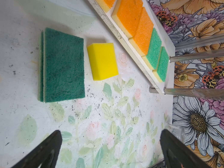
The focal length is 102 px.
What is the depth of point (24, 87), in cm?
17.5
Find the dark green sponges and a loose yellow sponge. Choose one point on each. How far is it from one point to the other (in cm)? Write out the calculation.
Dark green sponges: at (64, 64), depth ≈ 18.2 cm
Loose yellow sponge: at (102, 61), depth ≈ 25.7 cm
Offset across the image ≈ 6.4 cm
Depth offset = 25.7 - 18.2 = 7.5 cm
Total distance = √(offset across the image² + depth offset²) = √(6.4² + 7.5²) = 9.9 cm
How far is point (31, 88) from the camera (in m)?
0.182
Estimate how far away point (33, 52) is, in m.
0.185
